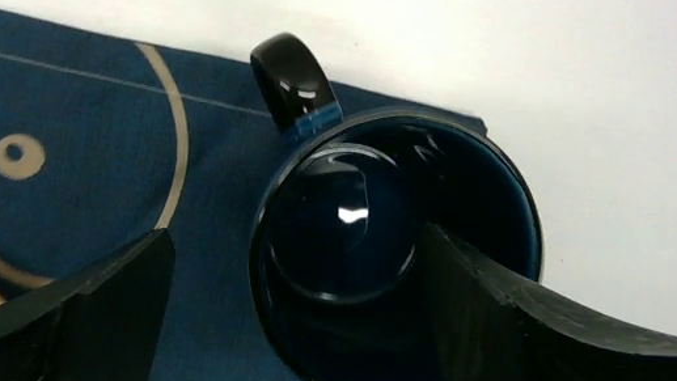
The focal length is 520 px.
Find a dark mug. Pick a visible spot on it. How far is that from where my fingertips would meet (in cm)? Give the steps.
Where the fingertips would meet: pixel (296, 235), depth: about 14.9 cm
Dark mug: pixel (345, 210), depth: about 21.5 cm
Ahead = object depth - fingertip depth = 21.5 - 14.9 = 6.6 cm
Right of the fingertips: about 1.8 cm
Down from the fingertips: about -0.2 cm
Straight-line distance = sqrt(ahead^2 + right^2 + down^2) = sqrt(6.6^2 + 1.8^2 + (-0.2)^2) = 6.8 cm
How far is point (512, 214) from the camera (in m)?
0.166
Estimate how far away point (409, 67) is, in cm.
24.0
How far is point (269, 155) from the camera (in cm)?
22.8
